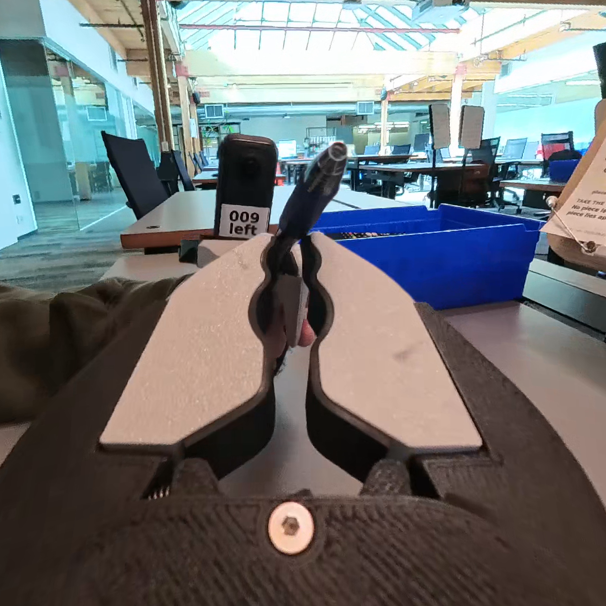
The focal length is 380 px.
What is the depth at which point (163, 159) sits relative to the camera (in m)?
3.80

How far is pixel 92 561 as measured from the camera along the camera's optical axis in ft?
0.16

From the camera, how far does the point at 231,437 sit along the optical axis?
72 mm

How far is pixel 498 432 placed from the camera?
70mm

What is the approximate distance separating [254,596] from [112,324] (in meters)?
0.30

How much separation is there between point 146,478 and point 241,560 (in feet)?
0.07

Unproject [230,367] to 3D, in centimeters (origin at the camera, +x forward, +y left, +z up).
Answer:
(7.9, 1.5, -1.2)

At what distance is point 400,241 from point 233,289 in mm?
353

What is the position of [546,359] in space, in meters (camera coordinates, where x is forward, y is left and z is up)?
(0.374, -0.226, -0.049)

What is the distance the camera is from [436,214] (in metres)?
0.66

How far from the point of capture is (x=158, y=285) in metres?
0.31

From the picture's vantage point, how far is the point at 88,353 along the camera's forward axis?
1.023 feet

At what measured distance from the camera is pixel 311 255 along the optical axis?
0.392 ft

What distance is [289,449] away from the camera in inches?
10.72

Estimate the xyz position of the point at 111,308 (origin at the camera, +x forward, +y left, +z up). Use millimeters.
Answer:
(311, 158, -2)
